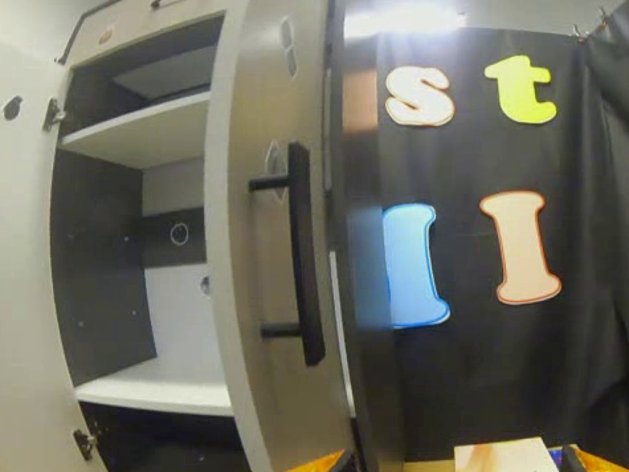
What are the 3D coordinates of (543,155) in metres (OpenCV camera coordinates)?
(0.608, -0.267, 1.022)

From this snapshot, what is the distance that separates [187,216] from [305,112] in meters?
0.45

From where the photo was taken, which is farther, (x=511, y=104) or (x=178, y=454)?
(x=511, y=104)

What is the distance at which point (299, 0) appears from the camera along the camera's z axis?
370 mm

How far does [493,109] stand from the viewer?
1.06 meters

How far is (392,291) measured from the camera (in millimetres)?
895

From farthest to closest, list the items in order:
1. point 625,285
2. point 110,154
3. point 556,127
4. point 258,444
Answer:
point 556,127 → point 625,285 → point 110,154 → point 258,444

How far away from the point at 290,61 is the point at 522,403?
1.03 meters

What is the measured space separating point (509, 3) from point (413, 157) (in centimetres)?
93.2

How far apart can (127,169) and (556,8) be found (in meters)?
1.51

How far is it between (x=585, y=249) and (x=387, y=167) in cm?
59.0

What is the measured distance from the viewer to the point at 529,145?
1.03 metres

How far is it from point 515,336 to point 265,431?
2.977 ft

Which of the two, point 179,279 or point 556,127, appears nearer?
point 179,279

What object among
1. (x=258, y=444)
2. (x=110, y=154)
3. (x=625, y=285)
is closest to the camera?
(x=258, y=444)

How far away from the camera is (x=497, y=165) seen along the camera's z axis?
1.02m

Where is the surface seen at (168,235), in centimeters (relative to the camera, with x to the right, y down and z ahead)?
(-28.4, -0.7, 78.3)

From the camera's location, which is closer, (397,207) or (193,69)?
(193,69)

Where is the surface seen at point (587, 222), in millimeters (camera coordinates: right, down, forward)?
(726, -58, 973)

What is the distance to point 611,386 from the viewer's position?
852 millimetres

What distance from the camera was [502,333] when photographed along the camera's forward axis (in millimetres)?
944

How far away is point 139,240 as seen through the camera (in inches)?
31.77

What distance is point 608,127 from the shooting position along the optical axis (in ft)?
3.16
